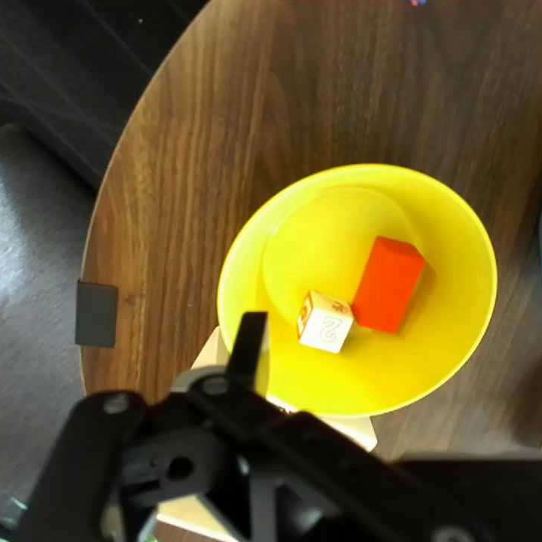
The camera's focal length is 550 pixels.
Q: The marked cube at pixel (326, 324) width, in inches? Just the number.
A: 1.4
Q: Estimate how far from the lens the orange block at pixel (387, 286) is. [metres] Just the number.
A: 0.378
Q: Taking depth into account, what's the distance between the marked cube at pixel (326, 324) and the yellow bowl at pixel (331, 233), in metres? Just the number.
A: 0.064
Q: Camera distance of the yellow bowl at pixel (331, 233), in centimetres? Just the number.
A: 39.1
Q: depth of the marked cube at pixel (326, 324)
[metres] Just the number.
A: 0.384
